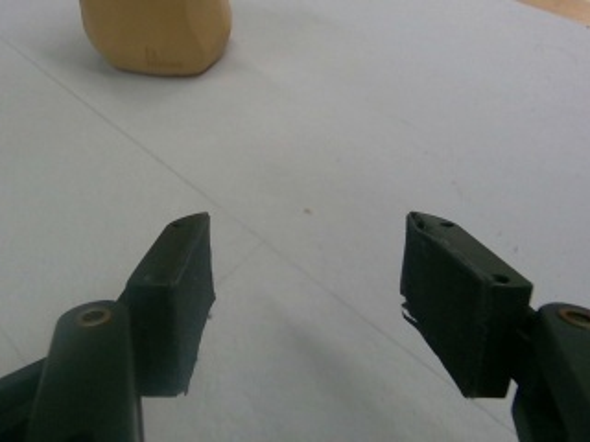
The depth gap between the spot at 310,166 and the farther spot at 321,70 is 4.7 centimetres.
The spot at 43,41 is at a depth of 24.1 centimetres.
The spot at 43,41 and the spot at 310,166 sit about 19.2 centimetres from each other.
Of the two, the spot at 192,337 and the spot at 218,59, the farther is the spot at 218,59.
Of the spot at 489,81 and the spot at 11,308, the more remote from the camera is the spot at 489,81.
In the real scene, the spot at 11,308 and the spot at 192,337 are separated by 10.3 centimetres, point to point.
